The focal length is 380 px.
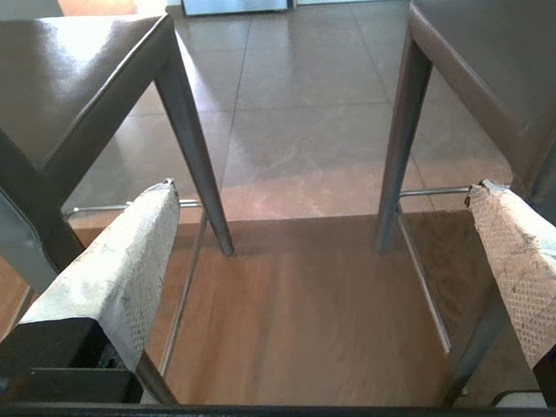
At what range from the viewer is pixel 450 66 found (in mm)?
434

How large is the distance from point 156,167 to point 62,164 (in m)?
0.932

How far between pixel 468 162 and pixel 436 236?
0.340 meters

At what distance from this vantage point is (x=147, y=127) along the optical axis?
1390mm

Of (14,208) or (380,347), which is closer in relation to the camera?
(14,208)

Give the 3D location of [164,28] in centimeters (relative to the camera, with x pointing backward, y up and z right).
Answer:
(-52.5, 24.9, -15.6)

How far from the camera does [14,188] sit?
26.7 centimetres

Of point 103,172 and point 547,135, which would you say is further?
point 103,172

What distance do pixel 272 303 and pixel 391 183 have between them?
1.222 ft

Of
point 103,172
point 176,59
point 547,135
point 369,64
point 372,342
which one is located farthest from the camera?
point 369,64

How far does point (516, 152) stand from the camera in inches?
11.90

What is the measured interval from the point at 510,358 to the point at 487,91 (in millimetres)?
594

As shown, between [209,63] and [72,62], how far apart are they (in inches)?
56.09

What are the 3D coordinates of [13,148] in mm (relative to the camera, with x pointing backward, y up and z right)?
(-268, 42, -185)

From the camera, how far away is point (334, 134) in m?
1.283

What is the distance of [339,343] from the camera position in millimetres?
758

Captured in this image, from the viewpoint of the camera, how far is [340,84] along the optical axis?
153.4 centimetres

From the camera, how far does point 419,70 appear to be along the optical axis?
636mm

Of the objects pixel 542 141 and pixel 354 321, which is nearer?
pixel 542 141

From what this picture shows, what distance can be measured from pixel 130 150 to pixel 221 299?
702 mm

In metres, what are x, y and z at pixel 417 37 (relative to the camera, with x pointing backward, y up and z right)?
(-0.556, 0.256, 0.210)

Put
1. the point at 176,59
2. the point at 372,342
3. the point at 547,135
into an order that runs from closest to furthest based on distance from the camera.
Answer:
the point at 547,135 < the point at 176,59 < the point at 372,342

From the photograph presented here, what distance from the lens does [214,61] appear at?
5.785 feet
